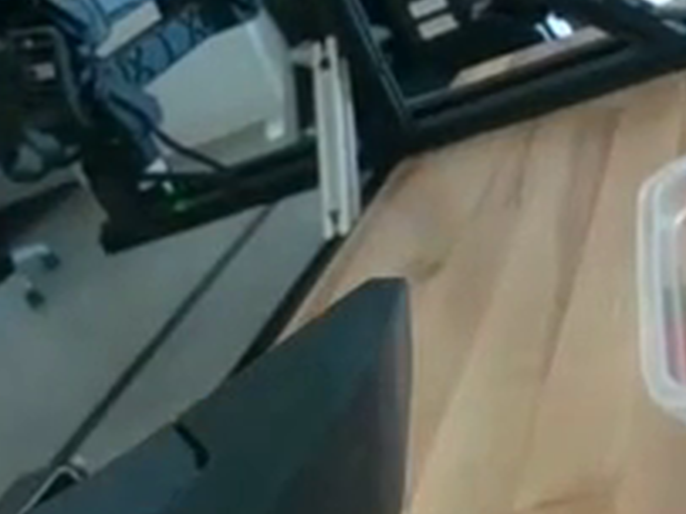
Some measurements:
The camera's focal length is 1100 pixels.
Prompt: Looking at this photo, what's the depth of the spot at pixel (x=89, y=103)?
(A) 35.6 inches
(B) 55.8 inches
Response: (A)

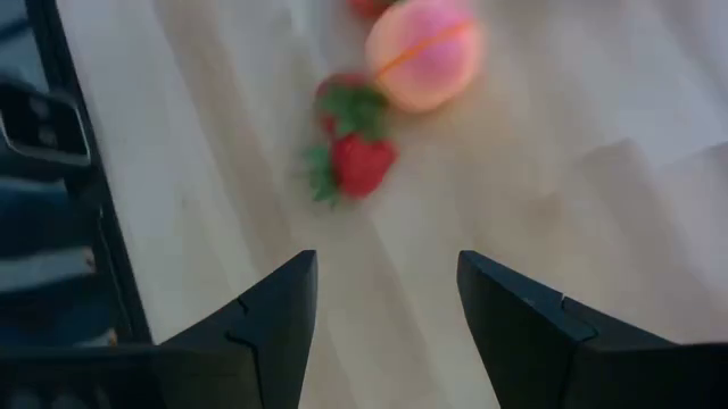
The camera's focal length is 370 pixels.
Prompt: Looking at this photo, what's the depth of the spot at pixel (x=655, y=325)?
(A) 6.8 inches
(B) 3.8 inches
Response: (A)

